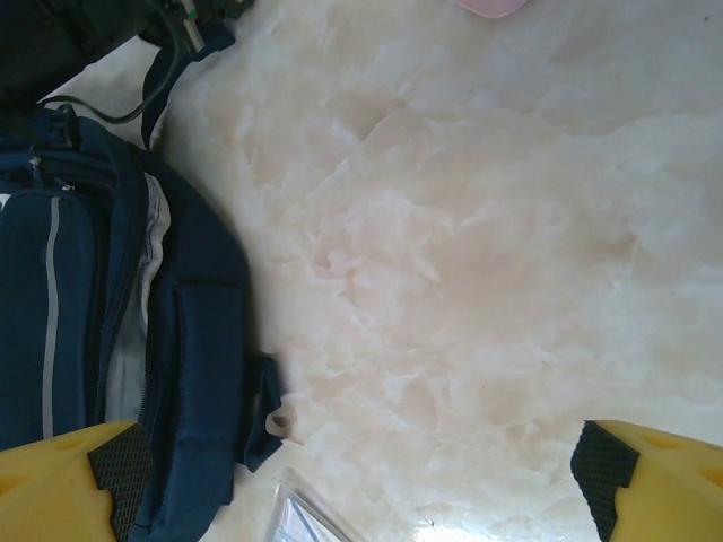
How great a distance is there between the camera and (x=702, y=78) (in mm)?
161

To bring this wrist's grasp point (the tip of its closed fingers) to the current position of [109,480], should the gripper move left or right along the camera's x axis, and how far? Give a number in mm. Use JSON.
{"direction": "left", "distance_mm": 47}

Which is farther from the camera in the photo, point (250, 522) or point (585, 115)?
point (250, 522)

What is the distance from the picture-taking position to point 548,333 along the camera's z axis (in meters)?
0.191

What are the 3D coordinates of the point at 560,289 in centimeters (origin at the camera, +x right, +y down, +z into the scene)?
(8.5, 0.6, 18.8)

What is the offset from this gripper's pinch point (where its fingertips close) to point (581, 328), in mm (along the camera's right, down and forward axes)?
(91, -14, 90)

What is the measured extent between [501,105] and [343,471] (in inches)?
8.32

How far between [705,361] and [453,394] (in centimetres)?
10.2

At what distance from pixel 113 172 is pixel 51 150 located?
105mm

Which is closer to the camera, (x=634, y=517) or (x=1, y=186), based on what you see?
(x=634, y=517)

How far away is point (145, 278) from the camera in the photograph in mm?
271

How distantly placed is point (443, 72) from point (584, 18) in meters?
0.065

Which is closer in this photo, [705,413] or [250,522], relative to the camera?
[705,413]

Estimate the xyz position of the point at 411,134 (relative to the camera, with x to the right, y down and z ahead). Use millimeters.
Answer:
(26, -74, 231)

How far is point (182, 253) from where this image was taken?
282 mm

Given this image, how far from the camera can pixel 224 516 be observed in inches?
12.47

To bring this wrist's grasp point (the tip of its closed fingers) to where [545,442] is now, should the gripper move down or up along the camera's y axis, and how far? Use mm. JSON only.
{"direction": "down", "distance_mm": 37}

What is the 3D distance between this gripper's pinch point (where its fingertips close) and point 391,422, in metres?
0.151

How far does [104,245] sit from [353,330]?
0.177 meters

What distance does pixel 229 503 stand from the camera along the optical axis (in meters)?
0.310

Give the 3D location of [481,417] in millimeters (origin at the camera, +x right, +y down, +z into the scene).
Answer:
(56, 66, 208)

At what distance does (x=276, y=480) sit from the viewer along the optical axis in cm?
28.6

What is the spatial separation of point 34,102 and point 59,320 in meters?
0.161

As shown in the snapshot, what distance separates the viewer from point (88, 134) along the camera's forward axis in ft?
1.133

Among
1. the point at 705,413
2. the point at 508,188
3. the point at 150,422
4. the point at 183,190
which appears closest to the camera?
the point at 705,413

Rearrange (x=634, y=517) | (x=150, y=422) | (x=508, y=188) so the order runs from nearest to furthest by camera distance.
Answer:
1. (x=634, y=517)
2. (x=508, y=188)
3. (x=150, y=422)

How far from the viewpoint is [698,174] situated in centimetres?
16.1
